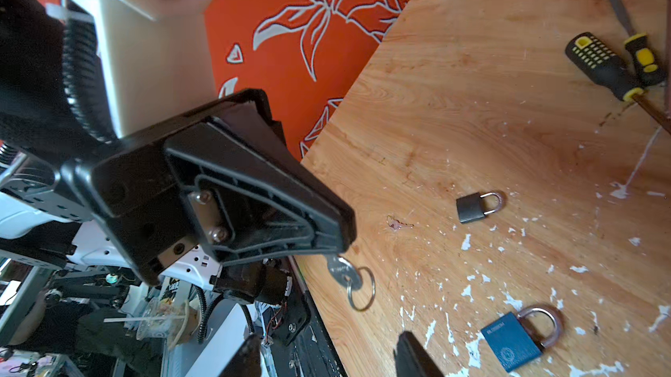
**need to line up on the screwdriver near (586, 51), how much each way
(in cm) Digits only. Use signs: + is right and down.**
[+28.5, -8.6]

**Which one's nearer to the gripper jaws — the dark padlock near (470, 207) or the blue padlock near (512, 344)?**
blue padlock

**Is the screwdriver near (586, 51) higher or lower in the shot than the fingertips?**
higher

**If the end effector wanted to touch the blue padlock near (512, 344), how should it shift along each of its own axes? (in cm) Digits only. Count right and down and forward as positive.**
[+17.0, +13.9, +9.7]

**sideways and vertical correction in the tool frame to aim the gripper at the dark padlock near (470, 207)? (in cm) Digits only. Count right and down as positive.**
[+17.5, +7.4]

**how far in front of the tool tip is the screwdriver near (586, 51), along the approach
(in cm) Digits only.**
26.2

